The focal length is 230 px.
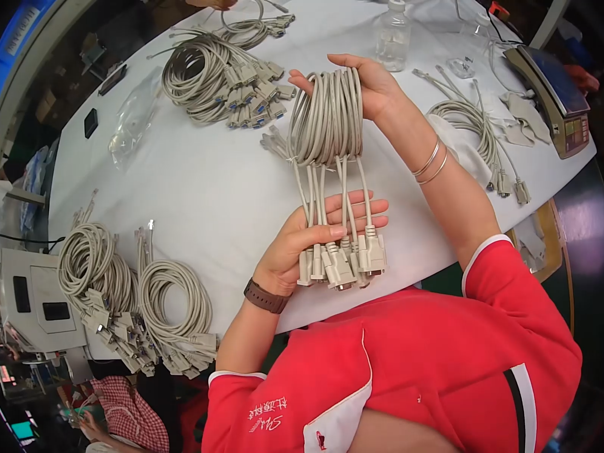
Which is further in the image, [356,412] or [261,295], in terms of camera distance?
[261,295]

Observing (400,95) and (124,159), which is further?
(124,159)

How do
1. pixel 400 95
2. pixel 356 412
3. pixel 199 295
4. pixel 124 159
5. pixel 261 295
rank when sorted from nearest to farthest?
pixel 356 412
pixel 400 95
pixel 261 295
pixel 199 295
pixel 124 159

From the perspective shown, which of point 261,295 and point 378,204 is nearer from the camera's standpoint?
point 378,204

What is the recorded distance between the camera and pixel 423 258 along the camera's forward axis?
13.87 inches

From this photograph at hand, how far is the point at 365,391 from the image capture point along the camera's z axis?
144 millimetres

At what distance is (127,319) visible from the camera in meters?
0.32

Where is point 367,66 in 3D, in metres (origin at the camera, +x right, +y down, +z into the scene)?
(0.080, -0.195, 0.226)

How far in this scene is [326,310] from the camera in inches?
14.01

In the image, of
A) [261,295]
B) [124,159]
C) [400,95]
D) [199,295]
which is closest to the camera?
[400,95]

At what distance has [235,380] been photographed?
0.26 metres

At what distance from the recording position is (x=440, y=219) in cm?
27.9

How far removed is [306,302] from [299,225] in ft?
0.52

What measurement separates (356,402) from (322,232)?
17.3 cm

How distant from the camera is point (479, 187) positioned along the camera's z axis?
233mm

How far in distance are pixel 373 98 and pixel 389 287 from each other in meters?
0.28

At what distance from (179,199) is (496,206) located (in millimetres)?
633

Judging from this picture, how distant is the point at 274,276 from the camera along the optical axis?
285mm

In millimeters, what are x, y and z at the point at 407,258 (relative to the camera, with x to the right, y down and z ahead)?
(175, 54, 356)

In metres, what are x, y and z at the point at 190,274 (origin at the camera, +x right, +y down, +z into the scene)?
(-0.195, 0.084, 0.370)

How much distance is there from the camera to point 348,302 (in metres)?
0.35

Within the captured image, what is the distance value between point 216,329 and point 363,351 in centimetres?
30.2

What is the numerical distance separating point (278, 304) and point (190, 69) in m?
0.54
